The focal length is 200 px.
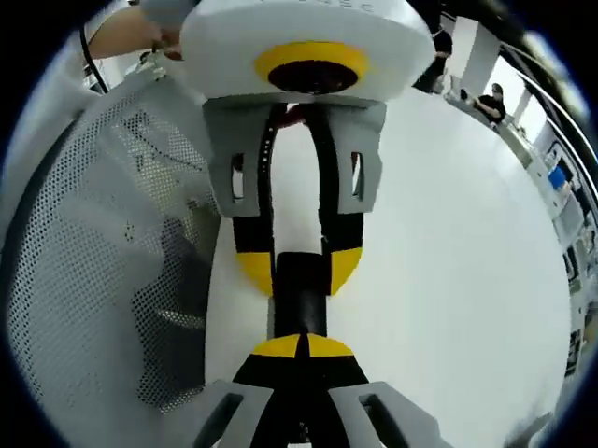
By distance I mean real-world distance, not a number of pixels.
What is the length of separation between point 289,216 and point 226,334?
0.392ft

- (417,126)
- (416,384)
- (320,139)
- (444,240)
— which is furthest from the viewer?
(417,126)

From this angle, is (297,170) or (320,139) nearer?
(320,139)

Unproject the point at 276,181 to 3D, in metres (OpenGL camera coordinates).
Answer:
(-0.026, 0.063, -0.206)

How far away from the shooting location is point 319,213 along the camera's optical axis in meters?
0.128

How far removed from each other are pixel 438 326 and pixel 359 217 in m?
0.141

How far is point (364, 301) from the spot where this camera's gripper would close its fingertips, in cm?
5.0

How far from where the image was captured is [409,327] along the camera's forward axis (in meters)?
0.143

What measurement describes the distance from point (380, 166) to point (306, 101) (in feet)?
0.175

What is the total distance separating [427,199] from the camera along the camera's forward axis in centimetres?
21.1

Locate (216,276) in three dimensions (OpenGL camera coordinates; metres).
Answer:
(-0.071, -0.032, -0.155)

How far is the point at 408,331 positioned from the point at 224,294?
16.1 centimetres

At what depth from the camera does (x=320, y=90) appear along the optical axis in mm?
42

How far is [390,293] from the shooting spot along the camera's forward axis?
0.157 metres

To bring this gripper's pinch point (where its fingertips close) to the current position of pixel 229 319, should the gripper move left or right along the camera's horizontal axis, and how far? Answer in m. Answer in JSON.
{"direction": "left", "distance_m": 0.067}

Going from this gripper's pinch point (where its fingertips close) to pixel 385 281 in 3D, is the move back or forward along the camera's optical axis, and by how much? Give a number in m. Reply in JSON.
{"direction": "forward", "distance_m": 0.034}

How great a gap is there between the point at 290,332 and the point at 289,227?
0.307 feet

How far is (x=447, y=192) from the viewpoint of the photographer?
223 millimetres

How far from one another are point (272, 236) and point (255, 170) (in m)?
0.044

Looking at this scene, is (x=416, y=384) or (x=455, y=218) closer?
(x=416, y=384)

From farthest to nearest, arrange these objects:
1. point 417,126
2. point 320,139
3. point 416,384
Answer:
point 417,126
point 416,384
point 320,139

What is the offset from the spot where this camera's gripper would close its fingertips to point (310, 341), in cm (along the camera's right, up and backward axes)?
(-0.6, 0.1, 3.2)

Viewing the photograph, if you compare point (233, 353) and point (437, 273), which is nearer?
point (233, 353)

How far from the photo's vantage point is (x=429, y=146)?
27.6 cm

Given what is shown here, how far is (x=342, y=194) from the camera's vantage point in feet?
0.345

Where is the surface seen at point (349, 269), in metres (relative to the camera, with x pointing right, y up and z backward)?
(0.034, -0.021, -0.131)

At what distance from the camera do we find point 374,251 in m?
0.175
